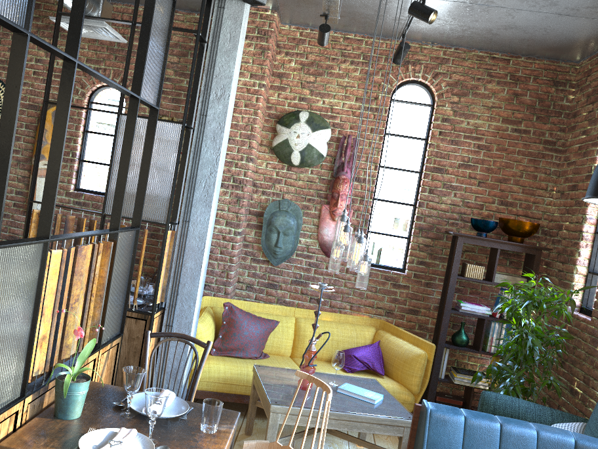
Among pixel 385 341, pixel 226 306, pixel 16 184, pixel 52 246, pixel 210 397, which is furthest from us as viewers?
pixel 16 184

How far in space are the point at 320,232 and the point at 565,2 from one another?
2613 millimetres

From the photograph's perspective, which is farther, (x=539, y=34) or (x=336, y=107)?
(x=336, y=107)

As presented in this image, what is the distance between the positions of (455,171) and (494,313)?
4.24 ft

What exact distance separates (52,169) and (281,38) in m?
3.73

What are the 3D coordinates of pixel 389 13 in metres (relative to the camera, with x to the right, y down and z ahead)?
(0.72, -1.70, 4.70)

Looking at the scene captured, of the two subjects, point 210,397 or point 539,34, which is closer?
point 210,397

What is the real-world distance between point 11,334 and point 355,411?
224 cm

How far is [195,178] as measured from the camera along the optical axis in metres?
3.93

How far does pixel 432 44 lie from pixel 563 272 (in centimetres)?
227

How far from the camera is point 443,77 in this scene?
17.5 ft

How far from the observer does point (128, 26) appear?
5433 millimetres

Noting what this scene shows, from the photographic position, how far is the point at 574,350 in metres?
4.44

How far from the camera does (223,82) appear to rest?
154 inches

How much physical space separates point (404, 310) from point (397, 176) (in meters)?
1.24

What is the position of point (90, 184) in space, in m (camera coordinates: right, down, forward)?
(-2.08, -0.40, 5.62)

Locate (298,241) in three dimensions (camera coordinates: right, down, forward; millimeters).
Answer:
(-12, 155, 5381)

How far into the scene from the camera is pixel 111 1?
17.8 feet

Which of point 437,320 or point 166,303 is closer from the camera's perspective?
point 166,303

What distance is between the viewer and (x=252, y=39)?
503cm

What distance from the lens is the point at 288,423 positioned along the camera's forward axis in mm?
3479

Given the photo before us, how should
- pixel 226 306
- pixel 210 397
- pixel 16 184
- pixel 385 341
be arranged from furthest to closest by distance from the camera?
pixel 16 184
pixel 385 341
pixel 226 306
pixel 210 397

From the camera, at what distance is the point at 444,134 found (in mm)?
5344
